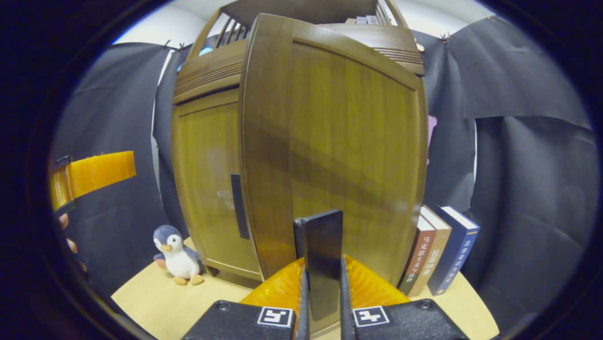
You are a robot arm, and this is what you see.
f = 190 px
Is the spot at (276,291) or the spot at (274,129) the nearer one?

The spot at (276,291).

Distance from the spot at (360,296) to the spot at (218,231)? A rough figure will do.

Around 394 millimetres.

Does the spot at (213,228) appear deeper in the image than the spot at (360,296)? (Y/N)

Y.

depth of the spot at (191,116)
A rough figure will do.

Around 339 millimetres.

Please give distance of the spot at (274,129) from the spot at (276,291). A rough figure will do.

Around 120 millimetres.

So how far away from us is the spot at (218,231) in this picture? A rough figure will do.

Around 382 millimetres.

